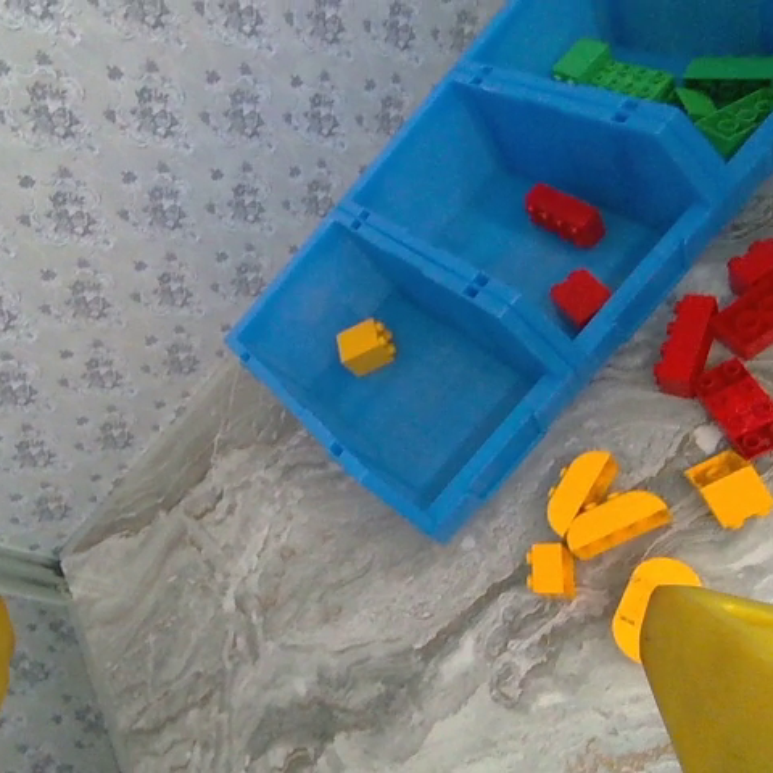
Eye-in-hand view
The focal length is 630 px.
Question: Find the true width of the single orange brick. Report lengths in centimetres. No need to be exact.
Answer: 5

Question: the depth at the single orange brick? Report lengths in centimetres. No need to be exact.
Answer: 56

